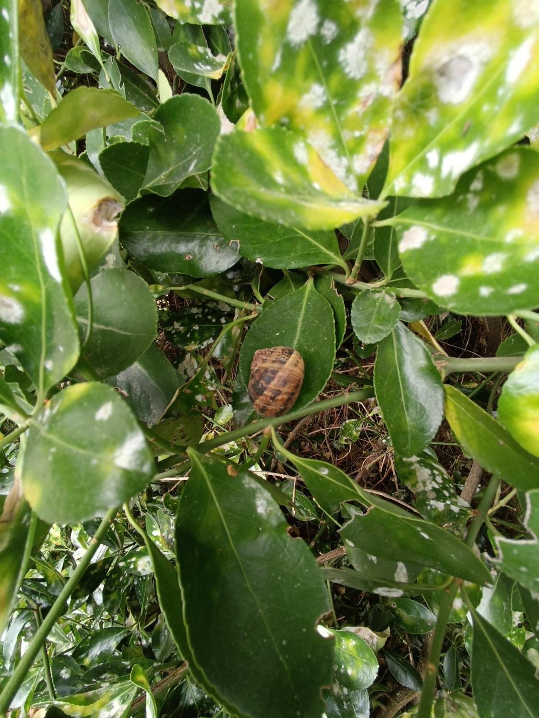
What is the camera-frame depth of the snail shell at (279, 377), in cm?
19.6
